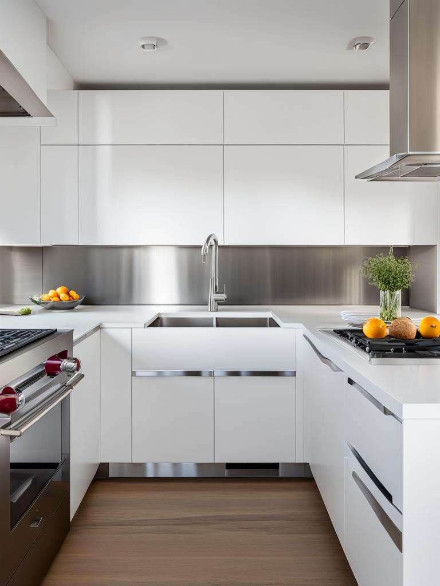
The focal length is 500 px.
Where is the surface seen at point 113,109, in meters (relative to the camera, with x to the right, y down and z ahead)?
(-0.67, -1.16, 3.12)

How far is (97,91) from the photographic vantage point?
3107mm

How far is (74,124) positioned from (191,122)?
739 millimetres

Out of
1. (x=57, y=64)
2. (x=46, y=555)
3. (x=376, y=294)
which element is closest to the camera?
(x=46, y=555)

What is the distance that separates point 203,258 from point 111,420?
43.2 inches

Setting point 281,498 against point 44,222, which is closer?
point 281,498

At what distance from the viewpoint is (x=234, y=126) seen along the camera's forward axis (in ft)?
10.3

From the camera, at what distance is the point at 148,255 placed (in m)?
3.54

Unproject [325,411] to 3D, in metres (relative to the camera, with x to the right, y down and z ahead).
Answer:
(0.44, 0.49, 2.05)

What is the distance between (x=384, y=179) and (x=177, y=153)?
52.1 inches

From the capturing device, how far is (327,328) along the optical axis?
2.39 meters

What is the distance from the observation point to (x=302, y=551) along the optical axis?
202 centimetres

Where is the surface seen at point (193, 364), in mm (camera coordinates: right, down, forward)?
(-144, 385, 2678)

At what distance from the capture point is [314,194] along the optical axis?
10.4 ft

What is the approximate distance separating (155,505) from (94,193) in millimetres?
1895

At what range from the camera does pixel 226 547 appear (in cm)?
206

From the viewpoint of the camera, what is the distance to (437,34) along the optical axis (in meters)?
2.00

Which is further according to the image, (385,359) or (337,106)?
(337,106)

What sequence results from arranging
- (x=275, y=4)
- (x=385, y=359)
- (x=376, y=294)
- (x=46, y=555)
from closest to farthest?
(x=385, y=359)
(x=46, y=555)
(x=275, y=4)
(x=376, y=294)

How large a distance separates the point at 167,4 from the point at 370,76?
59.9 inches

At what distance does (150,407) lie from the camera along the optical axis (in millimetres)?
2660

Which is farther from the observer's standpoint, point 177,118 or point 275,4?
point 177,118

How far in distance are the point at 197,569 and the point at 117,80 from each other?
9.53ft
